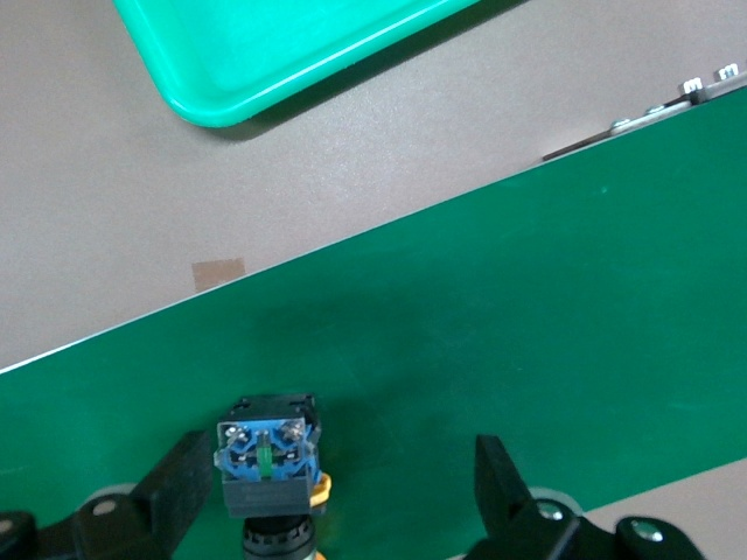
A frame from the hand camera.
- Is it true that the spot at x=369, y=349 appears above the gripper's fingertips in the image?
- Yes.
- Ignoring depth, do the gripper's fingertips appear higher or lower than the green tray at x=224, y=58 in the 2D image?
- Lower.
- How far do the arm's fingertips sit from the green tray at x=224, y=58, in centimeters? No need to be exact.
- 20 cm.
